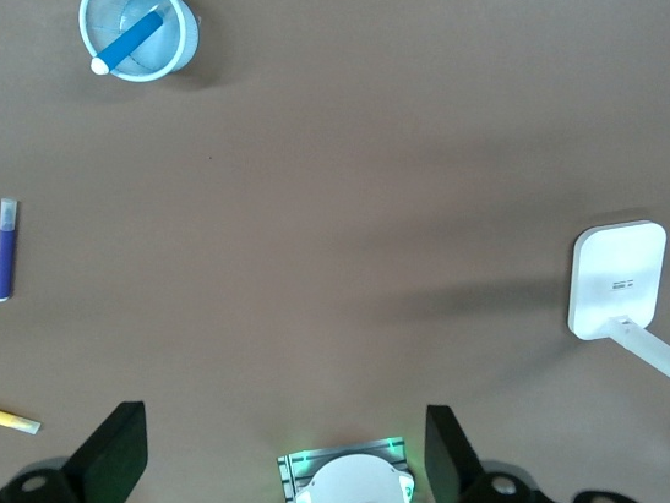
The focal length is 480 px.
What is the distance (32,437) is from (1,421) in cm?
4.9

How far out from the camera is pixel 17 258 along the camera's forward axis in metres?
0.566

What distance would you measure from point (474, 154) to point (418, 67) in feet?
0.415

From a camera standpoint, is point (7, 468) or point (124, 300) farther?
point (7, 468)

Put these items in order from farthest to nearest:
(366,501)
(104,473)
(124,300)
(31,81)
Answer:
(366,501), (124,300), (31,81), (104,473)

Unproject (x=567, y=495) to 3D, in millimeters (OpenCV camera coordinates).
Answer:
(398, 418, 823)

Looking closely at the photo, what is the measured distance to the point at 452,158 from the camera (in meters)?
0.580

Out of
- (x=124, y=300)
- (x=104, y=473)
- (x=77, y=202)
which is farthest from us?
(x=124, y=300)

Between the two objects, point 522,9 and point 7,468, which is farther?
point 7,468

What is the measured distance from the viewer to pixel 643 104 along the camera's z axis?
58.1cm

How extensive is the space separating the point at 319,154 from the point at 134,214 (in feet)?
0.766

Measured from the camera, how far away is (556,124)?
1.896 feet

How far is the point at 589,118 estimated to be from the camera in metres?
0.580

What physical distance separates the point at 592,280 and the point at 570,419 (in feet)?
0.826

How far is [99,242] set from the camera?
56.9 cm

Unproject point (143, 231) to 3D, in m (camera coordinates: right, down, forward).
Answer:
(-0.233, -0.024, 0.571)

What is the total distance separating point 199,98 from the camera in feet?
1.712

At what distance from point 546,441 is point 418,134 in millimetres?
547

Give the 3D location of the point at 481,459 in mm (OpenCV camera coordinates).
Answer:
(236, 335, 770)

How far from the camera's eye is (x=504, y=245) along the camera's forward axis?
0.631m

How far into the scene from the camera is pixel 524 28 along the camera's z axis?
0.533 metres

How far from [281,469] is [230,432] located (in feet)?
0.347
